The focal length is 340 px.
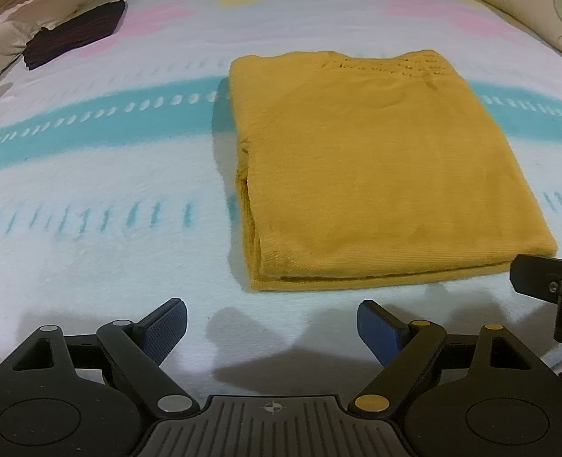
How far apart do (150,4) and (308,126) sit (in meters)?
0.53

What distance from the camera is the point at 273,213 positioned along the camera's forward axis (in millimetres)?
180

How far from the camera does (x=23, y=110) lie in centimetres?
30.5

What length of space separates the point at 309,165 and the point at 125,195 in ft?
0.42

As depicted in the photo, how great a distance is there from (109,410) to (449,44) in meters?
0.50

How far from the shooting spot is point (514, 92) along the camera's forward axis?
11.50 inches

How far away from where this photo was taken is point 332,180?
19.4cm

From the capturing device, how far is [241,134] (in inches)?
8.67

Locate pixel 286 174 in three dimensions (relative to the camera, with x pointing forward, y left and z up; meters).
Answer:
(0.197, -0.003, 0.032)

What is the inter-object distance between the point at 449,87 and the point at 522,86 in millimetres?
152

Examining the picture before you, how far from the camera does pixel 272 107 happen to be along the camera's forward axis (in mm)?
239

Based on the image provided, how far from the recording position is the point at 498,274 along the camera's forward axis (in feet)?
0.57

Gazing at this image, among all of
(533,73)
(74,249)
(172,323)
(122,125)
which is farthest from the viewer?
(533,73)

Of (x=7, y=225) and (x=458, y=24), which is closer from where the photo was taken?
(x=7, y=225)

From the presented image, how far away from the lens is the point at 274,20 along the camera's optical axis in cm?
40.8

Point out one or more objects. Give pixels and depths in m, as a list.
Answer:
- mustard-yellow knit garment (371, 166): 0.200 m
- white blanket (97, 180): 0.231 m
- dark folded garment (74, 33): 0.423 m

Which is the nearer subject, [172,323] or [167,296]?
[172,323]

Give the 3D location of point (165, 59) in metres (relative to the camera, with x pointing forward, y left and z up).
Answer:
(0.344, 0.135, 0.199)
